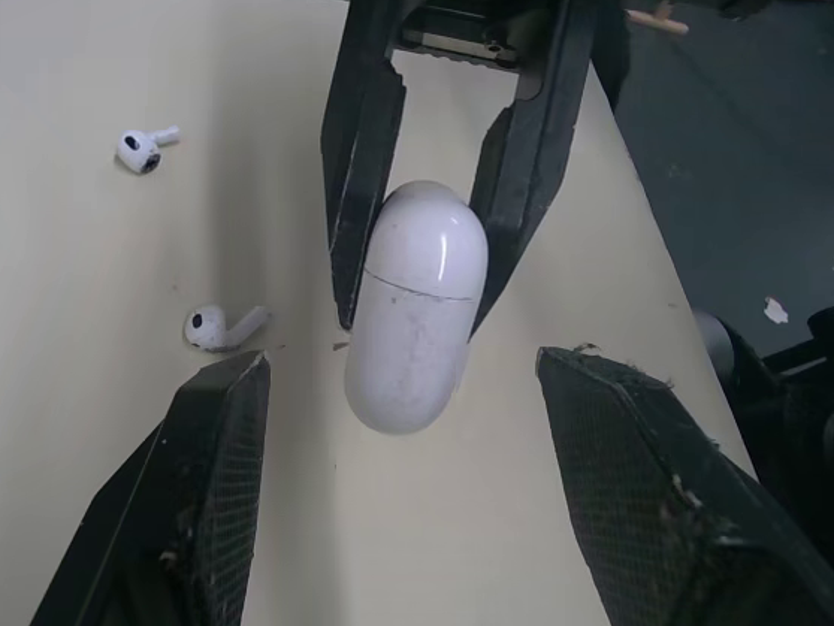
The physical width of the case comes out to 1.9 cm.
